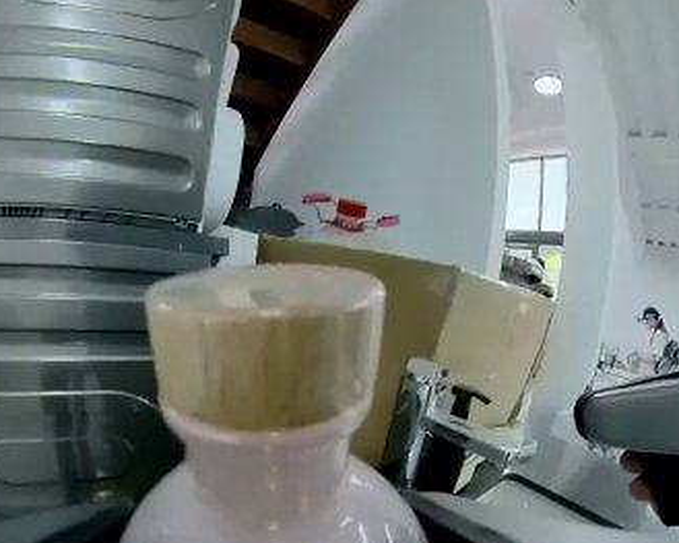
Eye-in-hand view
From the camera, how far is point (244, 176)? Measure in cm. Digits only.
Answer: 216.0
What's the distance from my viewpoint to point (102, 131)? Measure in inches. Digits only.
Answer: 14.2
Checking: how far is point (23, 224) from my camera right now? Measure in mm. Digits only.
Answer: 295
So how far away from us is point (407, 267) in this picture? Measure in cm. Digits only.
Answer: 46.0
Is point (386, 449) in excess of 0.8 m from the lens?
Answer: No.
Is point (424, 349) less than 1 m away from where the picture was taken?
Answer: Yes.
